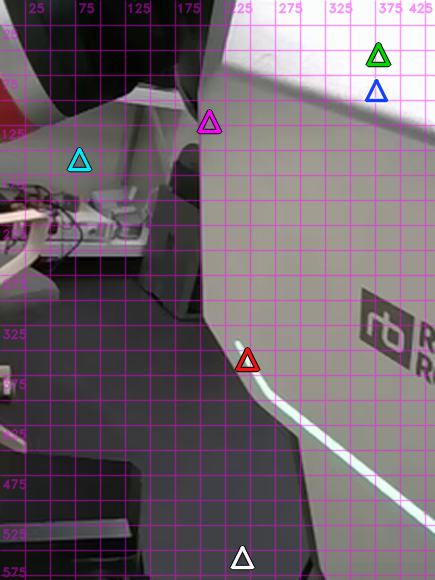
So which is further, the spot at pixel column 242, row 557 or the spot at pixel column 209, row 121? The spot at pixel column 242, row 557
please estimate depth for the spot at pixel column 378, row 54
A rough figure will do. 17 cm
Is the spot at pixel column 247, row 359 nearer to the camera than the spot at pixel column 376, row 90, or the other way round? The spot at pixel column 376, row 90
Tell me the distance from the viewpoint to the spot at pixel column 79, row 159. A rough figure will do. 365 cm
